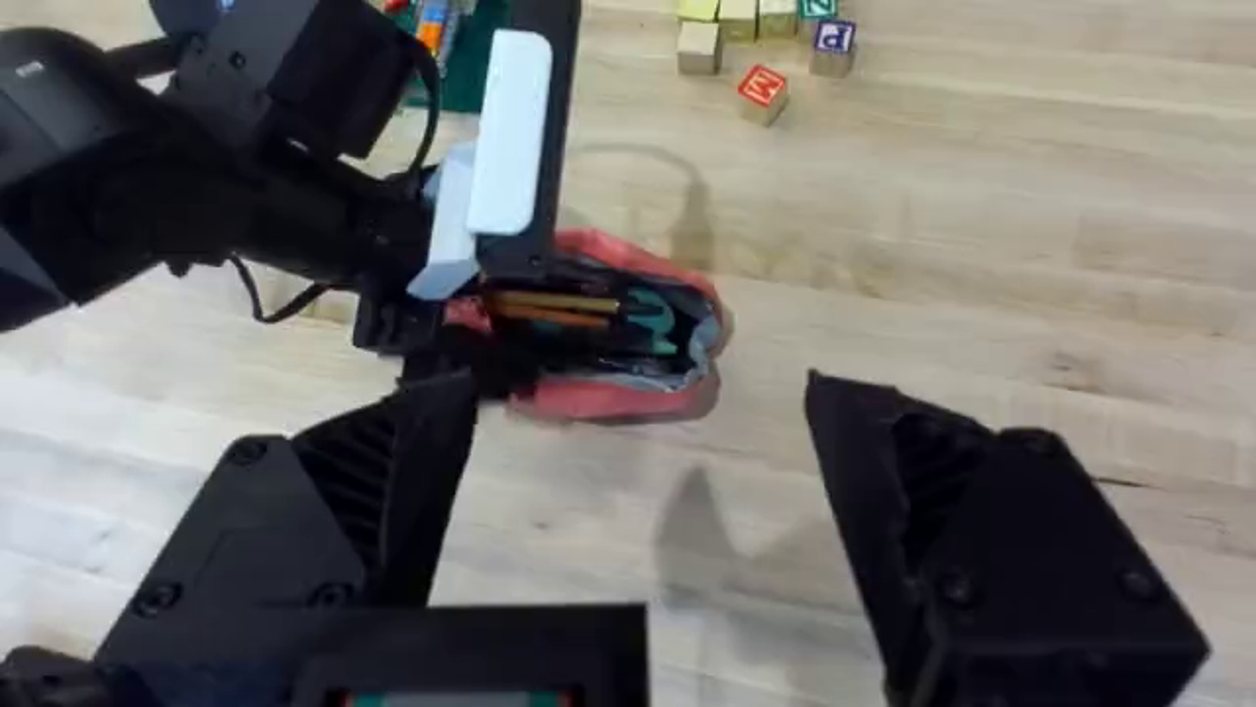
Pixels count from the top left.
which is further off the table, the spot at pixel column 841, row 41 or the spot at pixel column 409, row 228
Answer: spot at pixel column 409, row 228
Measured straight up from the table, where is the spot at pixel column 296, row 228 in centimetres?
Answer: 26.4
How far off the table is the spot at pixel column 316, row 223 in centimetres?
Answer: 25.7
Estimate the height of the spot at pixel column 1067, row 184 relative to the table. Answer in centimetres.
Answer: 0.0
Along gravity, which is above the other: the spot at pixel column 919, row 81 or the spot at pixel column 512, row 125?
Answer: spot at pixel column 512, row 125
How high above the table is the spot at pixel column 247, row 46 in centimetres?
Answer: 31.4
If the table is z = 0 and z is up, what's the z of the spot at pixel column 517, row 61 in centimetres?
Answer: 29.8
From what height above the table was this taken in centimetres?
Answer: 52.5
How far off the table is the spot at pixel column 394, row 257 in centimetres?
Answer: 22.1
